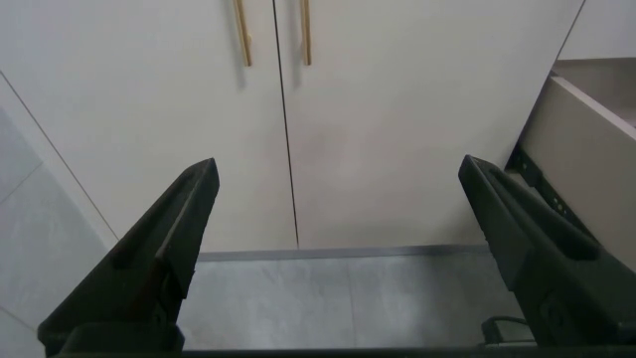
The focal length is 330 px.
1. Depth estimate for the spot at (24, 205), please.
~51.4cm
2. distance the spot at (545, 174) and the spot at (229, 108)
~53.2cm
3. What's the camera depth reading for the spot at (545, 174)?
~53.7cm
4. How long would a straight line from the spot at (185, 158) to the spot at (369, 57) be?
~34.9cm
5. Is it the spot at (229, 108) or the spot at (355, 177) that's closer to the camera?
the spot at (229, 108)
6. Measured from the camera, is the spot at (185, 158) farther than the spot at (369, 57)?
yes
